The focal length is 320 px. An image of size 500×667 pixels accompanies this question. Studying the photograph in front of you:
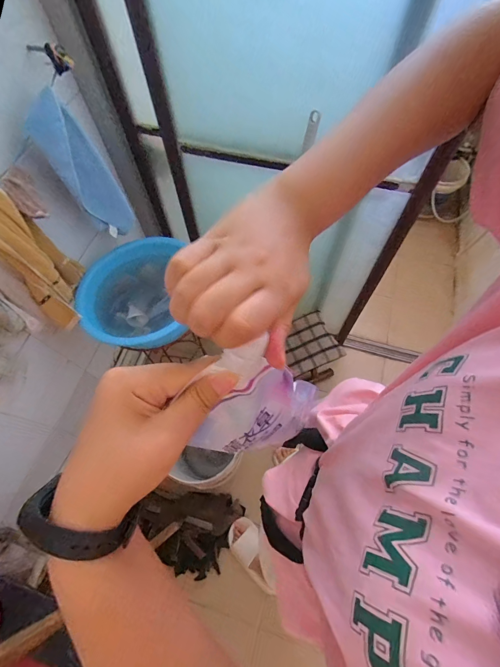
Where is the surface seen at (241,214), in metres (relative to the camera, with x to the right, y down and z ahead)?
(-0.005, -0.079, 0.215)

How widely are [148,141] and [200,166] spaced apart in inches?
6.23

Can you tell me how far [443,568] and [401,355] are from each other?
1459 mm

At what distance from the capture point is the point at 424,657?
5.77 inches

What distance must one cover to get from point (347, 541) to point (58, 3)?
102.9 centimetres

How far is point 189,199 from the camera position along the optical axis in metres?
1.014

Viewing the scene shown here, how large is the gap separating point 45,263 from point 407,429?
793 millimetres

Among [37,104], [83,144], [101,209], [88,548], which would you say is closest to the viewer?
[88,548]

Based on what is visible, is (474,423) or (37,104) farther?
(37,104)

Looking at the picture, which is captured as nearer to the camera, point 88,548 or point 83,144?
point 88,548

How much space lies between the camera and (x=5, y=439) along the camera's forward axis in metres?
0.892

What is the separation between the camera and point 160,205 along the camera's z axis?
1.087 m

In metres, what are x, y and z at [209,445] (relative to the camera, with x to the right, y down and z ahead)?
(-0.033, 0.093, 0.269)

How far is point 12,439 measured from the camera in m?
0.912

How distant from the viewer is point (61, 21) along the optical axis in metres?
0.677

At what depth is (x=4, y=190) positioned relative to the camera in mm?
629

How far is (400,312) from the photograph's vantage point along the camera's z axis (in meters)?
1.637

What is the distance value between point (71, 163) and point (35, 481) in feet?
2.939

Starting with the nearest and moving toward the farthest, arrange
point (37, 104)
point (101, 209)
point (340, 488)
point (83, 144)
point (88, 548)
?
point (88, 548)
point (340, 488)
point (37, 104)
point (83, 144)
point (101, 209)

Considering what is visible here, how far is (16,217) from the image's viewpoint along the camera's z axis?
655 mm

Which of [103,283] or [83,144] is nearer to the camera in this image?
[83,144]

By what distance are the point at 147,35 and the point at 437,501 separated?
0.894 m

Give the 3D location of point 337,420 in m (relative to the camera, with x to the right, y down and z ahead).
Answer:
(0.125, 0.125, 0.463)
